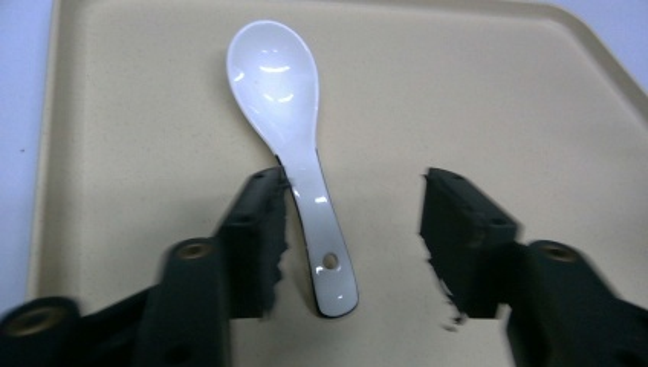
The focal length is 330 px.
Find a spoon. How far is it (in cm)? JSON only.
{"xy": [271, 63], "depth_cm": 16.0}
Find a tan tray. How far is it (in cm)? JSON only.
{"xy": [476, 87], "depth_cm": 22.0}
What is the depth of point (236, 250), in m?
0.075
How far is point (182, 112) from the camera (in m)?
0.153
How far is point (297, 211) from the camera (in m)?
0.144
